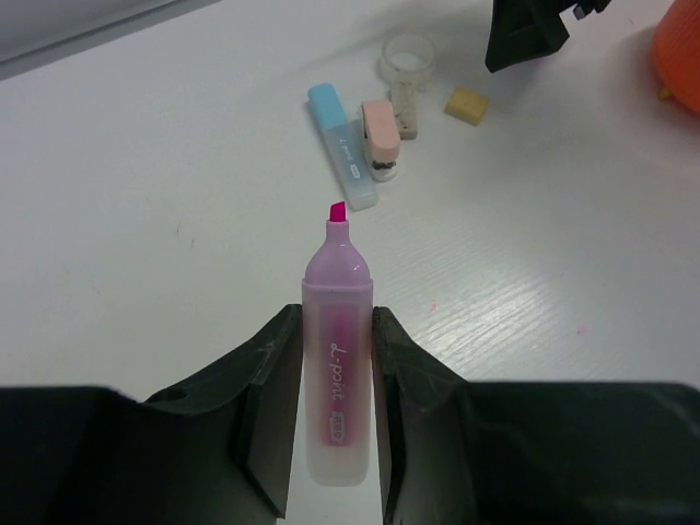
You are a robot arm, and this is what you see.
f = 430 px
Input: The spot at <251, 284> — depth?
Output: Depth: 31.9 centimetres.
Input: dist the spot at <444, 240> to the spot at <272, 22>?
Output: Around 27.1 centimetres, point to point.
Input: Any idea how far the spot at <301, 264> is from the spot at <481, 339>?
Output: I get 14.4 centimetres.
Input: What is the Euclidean distance between the spot at <251, 284> and the spot at <327, 231>?
Output: approx 19.1 centimetres
Input: I want to know how far the spot at <481, 339> is from the camera.
Output: 30.8 centimetres.
Input: Who is nearer to the camera, the spot at <444, 240> or the spot at <327, 231>?
Output: Should be the spot at <327, 231>.
Input: Does the spot at <149, 302> lie farther from the camera than the spot at <272, 22>?
Output: no
Input: Is the spot at <301, 264> less than 70 centimetres away from where the picture was taken?
Output: yes
